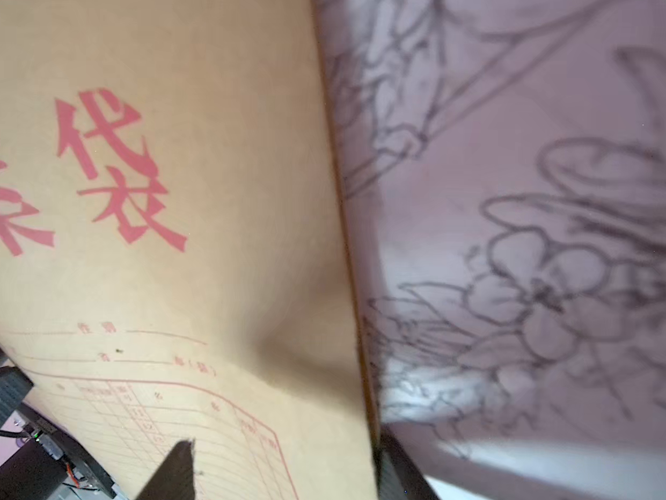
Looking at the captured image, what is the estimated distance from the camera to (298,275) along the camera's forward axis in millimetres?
75

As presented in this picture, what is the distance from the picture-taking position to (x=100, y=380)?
145 mm

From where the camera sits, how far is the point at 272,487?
135 mm

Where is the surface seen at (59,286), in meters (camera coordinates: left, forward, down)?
(0.090, 0.107, 0.011)

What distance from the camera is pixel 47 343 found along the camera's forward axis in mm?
142

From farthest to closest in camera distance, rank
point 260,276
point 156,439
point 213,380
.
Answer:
point 156,439, point 213,380, point 260,276

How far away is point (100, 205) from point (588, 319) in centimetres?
9.6

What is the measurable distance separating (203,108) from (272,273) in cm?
3.3

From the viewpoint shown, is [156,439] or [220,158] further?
[156,439]

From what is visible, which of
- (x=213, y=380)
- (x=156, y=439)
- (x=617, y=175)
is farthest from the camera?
(x=156, y=439)

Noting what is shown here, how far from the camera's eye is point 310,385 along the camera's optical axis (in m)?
0.093

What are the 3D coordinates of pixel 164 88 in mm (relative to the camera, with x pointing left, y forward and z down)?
(29, 58, -25)

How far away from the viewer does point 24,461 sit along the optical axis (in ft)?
1.199

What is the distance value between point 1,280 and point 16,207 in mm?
55

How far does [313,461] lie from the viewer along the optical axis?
0.367 feet

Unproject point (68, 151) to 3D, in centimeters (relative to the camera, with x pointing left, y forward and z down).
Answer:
(5.7, 7.2, -2.0)

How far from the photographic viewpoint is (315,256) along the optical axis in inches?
2.81

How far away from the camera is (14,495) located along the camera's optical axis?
347 millimetres

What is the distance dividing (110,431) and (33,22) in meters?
0.190

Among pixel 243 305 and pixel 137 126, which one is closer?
pixel 137 126

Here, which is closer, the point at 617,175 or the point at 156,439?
the point at 617,175

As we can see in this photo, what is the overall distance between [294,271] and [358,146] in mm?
28
